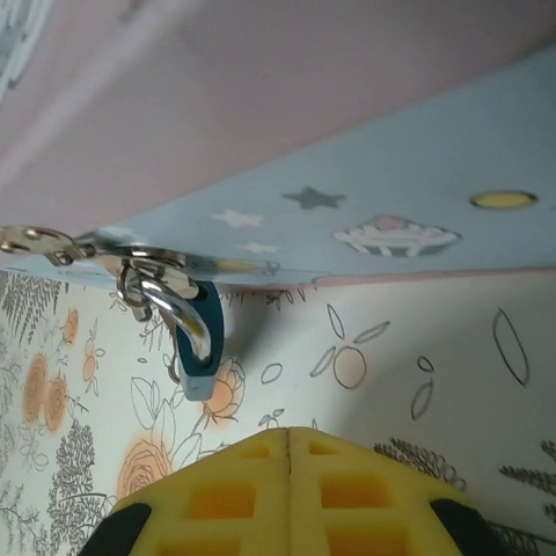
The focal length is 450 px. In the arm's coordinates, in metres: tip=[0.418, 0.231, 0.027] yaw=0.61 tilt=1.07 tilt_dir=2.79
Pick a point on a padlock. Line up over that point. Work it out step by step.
Padlock: at (197, 343)
Spot straight below the gripper: (326, 449)
Offset right in the image ≈ -0.015 m
Offset up in the image ≈ 0.023 m
Image right, in the arm's axes = (cos(yaw), sin(yaw)) = (cos(0.61), sin(0.61)) = (0.820, 0.573)
Image up, in the arm's axes = (-sin(yaw), cos(yaw)) = (-0.573, 0.820)
Move = offset right × image right + offset up × image up = -0.015 × (0.820, 0.573) + 0.023 × (-0.573, 0.820) = (-0.025, 0.010) m
New position = tip + move = (0.418, 0.231) + (-0.025, 0.010) = (0.393, 0.241) m
Length of the move = √((-0.025)² + 0.010²) = 0.027 m
Lined up to begin with (within 0.02 m)? 0.027 ≥ 0.02, so no
